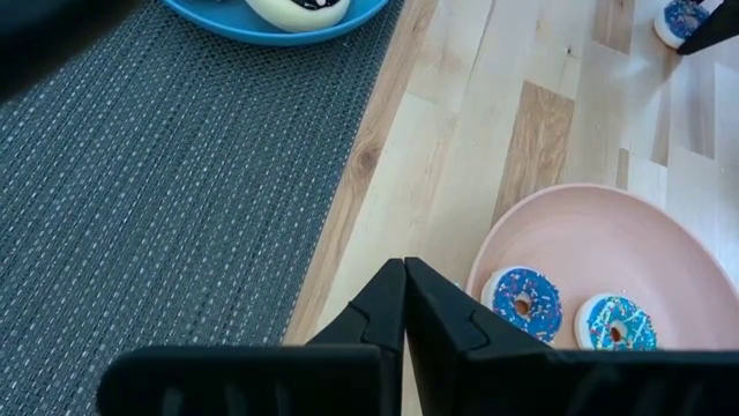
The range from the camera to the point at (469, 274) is 22.0 centimeters.
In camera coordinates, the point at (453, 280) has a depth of 23.8 centimeters.
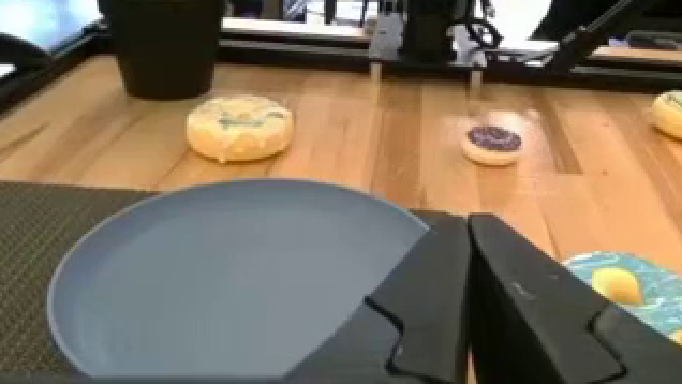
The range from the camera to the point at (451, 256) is 8.8 centimeters.
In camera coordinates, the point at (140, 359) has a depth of 33.6 centimeters.
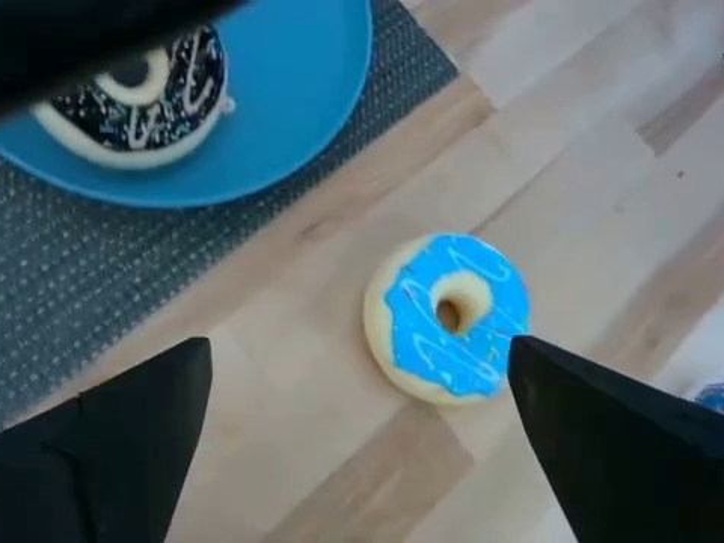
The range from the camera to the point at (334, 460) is 22.6 centimeters.
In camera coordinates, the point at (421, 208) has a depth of 26.7 centimeters.
